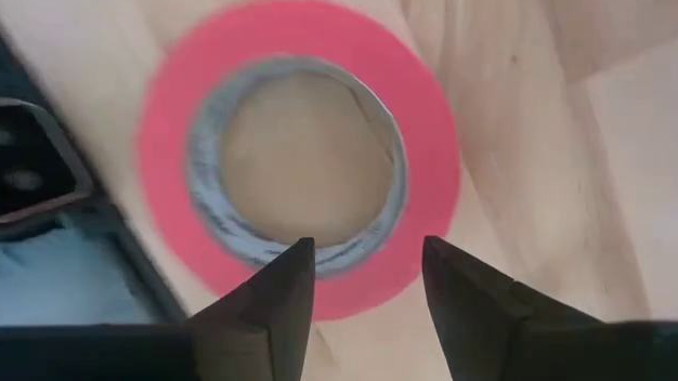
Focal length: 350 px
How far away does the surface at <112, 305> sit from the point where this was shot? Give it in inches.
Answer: 6.9
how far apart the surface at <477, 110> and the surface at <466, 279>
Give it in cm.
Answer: 8.7
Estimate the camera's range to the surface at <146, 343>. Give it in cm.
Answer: 3.5
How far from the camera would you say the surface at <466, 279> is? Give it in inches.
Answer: 3.0
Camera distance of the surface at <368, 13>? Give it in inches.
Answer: 5.2
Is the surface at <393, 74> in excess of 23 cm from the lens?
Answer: no
